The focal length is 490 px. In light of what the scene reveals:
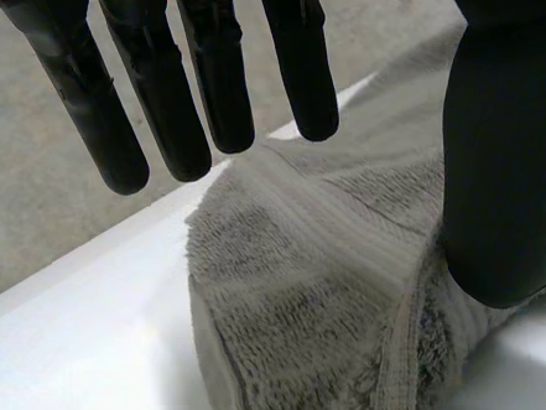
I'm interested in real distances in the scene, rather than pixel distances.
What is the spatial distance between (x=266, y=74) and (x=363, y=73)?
0.145 m

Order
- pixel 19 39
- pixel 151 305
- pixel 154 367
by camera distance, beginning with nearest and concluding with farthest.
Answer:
pixel 154 367 < pixel 151 305 < pixel 19 39

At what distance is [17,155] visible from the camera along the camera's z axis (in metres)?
0.592

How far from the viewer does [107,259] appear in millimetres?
487

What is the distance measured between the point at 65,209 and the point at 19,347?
278mm

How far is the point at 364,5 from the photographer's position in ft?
2.282

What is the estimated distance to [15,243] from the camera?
605 millimetres

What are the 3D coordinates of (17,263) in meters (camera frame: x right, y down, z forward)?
(-0.316, 0.073, 0.608)

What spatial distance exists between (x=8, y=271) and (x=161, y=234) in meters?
0.257

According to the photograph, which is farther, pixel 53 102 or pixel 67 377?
pixel 53 102

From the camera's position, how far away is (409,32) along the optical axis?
722mm

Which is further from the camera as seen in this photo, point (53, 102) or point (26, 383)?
point (53, 102)

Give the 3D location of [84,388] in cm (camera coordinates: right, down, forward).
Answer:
(-10.3, 10.0, 26.3)

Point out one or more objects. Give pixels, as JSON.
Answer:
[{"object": "thick hem", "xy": [401, 340]}]

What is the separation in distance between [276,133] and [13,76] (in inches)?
12.71

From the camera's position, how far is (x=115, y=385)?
0.252 metres

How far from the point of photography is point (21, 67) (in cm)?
58.1

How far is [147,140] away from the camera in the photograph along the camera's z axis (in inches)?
24.99
